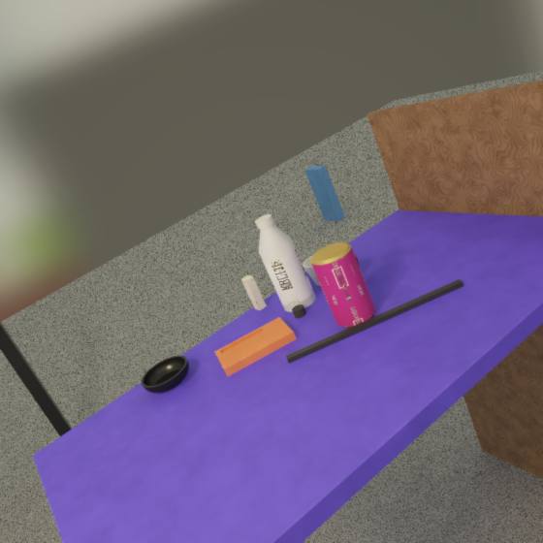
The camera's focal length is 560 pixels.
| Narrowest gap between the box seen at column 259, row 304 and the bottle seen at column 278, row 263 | 4.5 centimetres |
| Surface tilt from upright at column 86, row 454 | 90 deg |
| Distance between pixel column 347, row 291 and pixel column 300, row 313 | 14.9 centimetres |
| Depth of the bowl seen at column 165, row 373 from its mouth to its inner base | 2.0 centimetres |
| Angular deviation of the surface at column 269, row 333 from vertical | 90 deg |
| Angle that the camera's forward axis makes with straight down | 70 deg |
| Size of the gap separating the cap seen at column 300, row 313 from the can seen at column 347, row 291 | 7.7 centimetres |
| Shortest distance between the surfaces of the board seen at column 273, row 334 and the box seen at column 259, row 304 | 9.6 centimetres |
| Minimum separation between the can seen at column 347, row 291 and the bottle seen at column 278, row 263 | 9.4 centimetres |
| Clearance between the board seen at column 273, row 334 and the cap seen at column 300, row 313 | 2.5 centimetres |
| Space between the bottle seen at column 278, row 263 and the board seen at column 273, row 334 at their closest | 3.7 centimetres |
